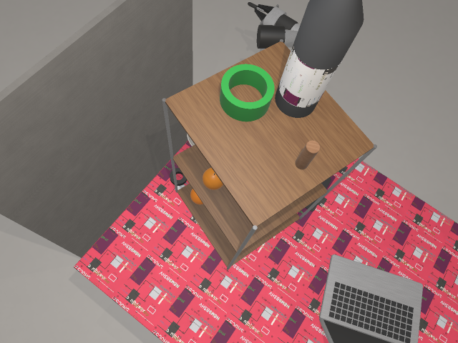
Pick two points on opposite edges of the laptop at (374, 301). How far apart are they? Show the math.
Actual span ~ 32.3 cm
Edge pixels: (323, 297), (420, 306)
Span in the image = sqrt((420 - 323)**2 + (306 - 297)**2) = 97 px
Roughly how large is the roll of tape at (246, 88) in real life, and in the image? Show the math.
Actual span ~ 11.5 cm
Edge pixels: (236, 119), (254, 65)
Span in the image = sqrt((254 - 236)**2 + (119 - 65)**2) = 57 px
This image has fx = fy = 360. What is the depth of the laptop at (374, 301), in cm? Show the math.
Depth = focal length * actual span / span in the image = 360 * 32.3 / 97 = 119.9 cm
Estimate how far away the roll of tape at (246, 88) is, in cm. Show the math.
Depth = focal length * actual span / span in the image = 360 * 11.5 / 57 = 72.6 cm
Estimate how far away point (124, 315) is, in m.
1.916
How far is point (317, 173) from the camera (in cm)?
69.5
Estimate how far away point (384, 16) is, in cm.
294.1
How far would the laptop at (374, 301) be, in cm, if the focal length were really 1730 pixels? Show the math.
Depth = focal length * actual span / span in the image = 1730 * 32.3 / 97 = 576.1 cm
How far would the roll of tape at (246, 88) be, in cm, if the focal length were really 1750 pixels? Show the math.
Depth = focal length * actual span / span in the image = 1750 * 11.5 / 57 = 353.1 cm
